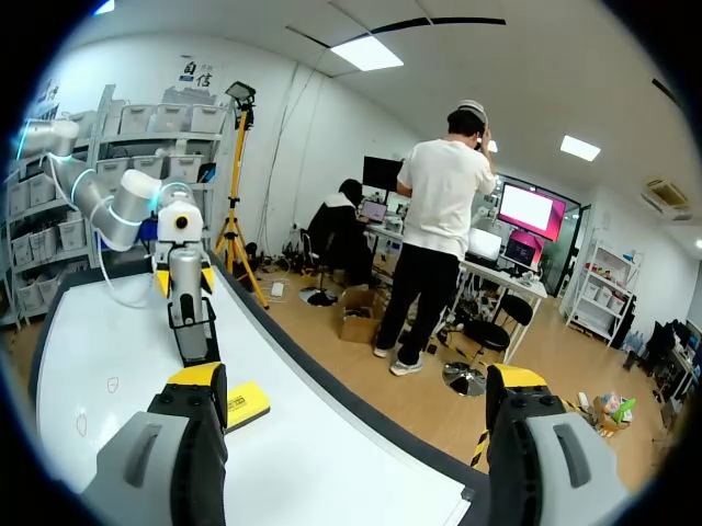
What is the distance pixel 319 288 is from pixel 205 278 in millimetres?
1999

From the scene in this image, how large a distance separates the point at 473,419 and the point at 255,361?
138.4cm

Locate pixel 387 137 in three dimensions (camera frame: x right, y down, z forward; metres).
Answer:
(0.571, -2.423, 3.781)

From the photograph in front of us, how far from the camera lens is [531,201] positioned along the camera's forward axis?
4.885 ft

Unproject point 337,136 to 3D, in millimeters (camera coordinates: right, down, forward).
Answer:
(-289, -1938, 3006)

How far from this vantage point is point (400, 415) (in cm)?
109.7

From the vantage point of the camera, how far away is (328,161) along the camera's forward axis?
120.92 inches

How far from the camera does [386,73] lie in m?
2.215

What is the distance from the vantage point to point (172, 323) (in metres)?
0.258

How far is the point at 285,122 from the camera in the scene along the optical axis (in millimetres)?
2359

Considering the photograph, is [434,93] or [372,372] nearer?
[372,372]

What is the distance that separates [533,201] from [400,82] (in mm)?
2345

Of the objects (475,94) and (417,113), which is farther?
(417,113)

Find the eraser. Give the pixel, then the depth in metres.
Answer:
(247, 404), 0.247 metres

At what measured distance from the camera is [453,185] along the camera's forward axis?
1012 mm

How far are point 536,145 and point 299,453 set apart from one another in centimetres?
448.1

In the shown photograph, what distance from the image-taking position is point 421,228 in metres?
1.160

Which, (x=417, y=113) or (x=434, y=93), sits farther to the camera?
(x=417, y=113)
